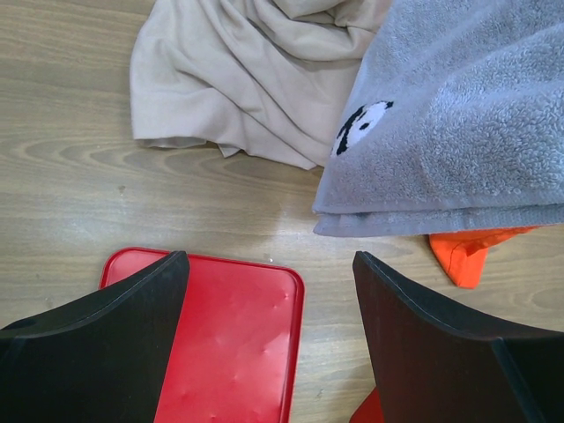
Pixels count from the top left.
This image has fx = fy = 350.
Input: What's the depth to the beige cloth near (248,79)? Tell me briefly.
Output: Roughly 33.0 centimetres.
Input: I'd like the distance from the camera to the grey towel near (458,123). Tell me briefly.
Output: Roughly 12.8 centimetres.
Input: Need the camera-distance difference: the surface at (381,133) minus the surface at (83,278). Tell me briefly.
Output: -11.5 centimetres, approximately.
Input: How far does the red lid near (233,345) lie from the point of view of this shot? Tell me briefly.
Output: About 32.9 centimetres.
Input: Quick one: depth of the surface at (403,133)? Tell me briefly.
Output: It's 15.9 centimetres away.
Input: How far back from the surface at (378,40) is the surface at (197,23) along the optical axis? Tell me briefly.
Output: 4.8 centimetres more distance.
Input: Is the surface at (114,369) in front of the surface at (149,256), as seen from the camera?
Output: Yes
